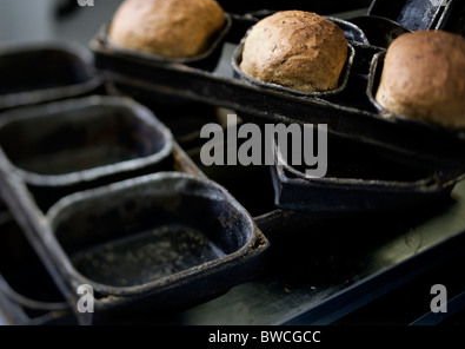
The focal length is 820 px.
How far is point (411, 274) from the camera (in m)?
0.833
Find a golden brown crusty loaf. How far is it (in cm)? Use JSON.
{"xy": [167, 20], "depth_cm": 81.8}
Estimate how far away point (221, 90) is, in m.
0.765
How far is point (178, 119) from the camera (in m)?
1.075
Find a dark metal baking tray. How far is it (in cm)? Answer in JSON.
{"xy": [281, 105], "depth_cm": 72.5}
